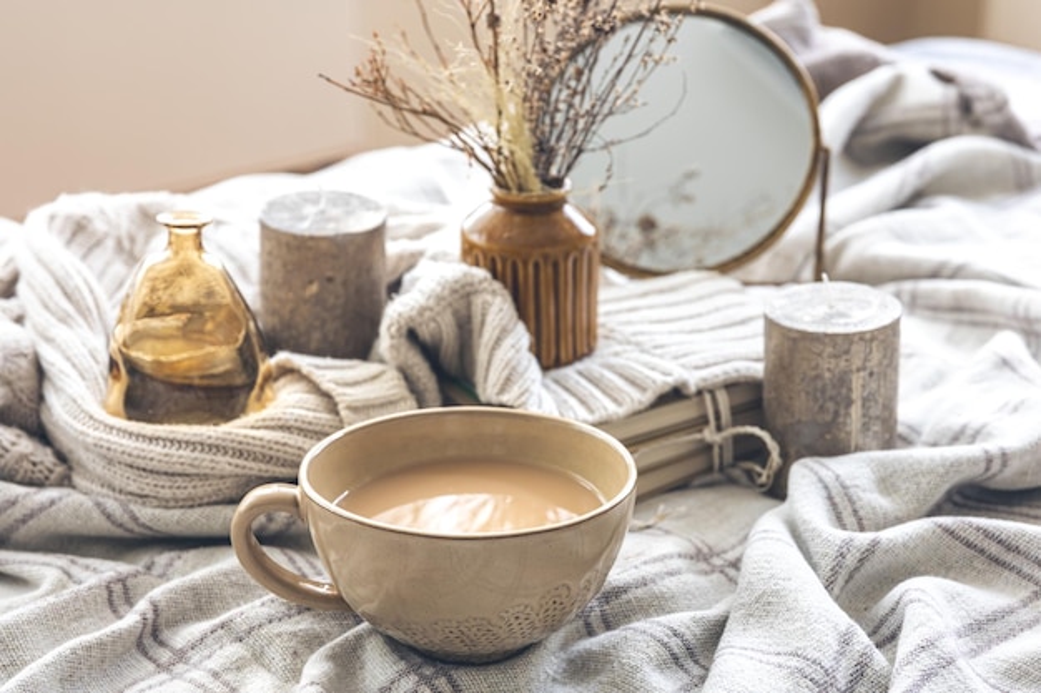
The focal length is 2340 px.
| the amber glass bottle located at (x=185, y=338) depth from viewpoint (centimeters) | 111.3 |
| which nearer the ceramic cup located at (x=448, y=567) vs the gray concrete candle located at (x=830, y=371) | ceramic cup |
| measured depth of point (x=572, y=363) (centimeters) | 118.7 |
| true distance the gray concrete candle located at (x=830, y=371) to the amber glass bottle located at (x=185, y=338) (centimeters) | 30.8 |
